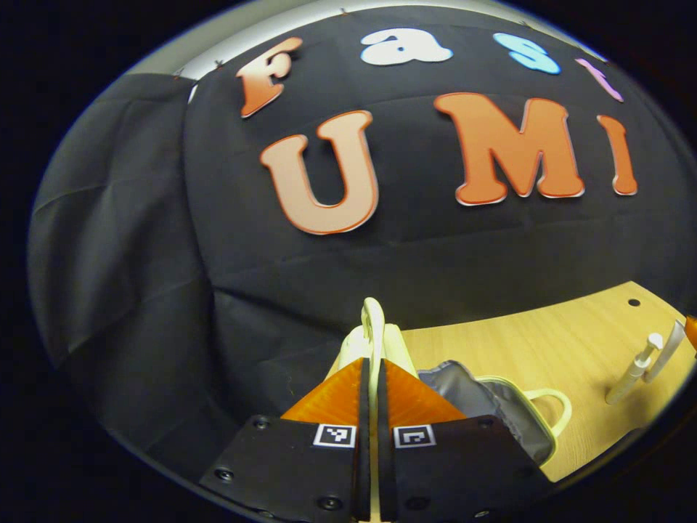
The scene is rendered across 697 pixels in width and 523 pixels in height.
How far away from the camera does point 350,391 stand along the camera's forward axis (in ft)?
0.33

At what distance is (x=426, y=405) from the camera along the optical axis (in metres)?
0.08

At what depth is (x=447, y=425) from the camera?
2.38 inches

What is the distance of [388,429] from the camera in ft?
0.23

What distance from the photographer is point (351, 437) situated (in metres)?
0.06

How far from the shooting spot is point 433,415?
0.08 m

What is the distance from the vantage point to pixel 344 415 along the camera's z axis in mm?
80

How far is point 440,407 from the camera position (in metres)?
0.08

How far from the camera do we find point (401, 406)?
8.6 centimetres
